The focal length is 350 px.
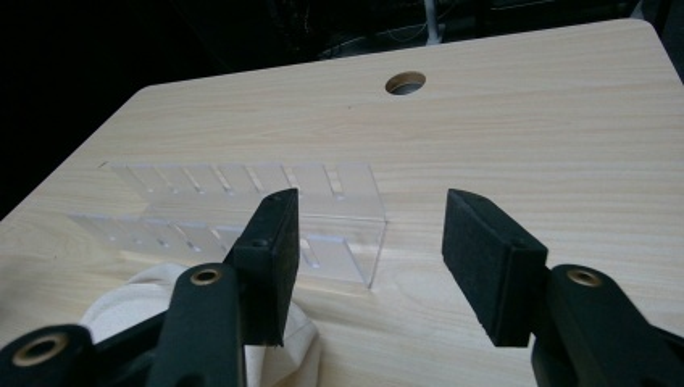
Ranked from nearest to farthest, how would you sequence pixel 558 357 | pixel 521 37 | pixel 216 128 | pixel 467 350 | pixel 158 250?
pixel 558 357 → pixel 467 350 → pixel 158 250 → pixel 521 37 → pixel 216 128

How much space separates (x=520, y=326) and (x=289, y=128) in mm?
392

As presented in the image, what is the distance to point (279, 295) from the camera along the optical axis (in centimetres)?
7.7

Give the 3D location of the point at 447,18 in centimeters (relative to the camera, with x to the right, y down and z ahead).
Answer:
(51.3, -84.4, 168.3)

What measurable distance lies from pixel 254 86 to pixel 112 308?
37.3 centimetres

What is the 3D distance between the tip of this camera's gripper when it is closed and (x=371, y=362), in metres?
0.16

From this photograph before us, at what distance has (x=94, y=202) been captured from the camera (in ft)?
1.52

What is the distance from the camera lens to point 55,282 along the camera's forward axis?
14.91 inches

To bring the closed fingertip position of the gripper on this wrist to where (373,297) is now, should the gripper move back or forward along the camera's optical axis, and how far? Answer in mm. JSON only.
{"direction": "forward", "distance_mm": 146}

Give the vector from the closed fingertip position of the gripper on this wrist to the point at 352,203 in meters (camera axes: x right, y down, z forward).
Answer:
(0.001, 0.003, 0.185)

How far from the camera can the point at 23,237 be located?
18.01 inches

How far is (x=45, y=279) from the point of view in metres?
0.39

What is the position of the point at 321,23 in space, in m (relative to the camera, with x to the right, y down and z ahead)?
(-0.106, -0.921, 1.893)

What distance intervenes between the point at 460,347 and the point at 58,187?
0.59 metres

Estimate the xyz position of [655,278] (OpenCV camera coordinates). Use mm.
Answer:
(192, 52, 213)

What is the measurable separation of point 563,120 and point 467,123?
0.274 ft

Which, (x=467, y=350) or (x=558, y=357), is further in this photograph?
(x=467, y=350)

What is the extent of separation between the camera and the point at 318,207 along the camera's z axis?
322 millimetres

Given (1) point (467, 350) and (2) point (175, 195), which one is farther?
(2) point (175, 195)

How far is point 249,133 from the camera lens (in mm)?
460

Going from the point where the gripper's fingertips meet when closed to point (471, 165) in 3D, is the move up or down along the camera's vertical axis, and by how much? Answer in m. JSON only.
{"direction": "up", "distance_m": 0.031}

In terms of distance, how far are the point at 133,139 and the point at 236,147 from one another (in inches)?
8.78

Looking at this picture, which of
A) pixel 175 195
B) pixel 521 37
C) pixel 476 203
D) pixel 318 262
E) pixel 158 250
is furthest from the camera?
pixel 521 37

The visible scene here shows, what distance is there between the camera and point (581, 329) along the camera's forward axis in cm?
5.5

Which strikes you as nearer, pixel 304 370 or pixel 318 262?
pixel 304 370

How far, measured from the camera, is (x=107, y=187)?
0.48m

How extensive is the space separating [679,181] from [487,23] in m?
1.56
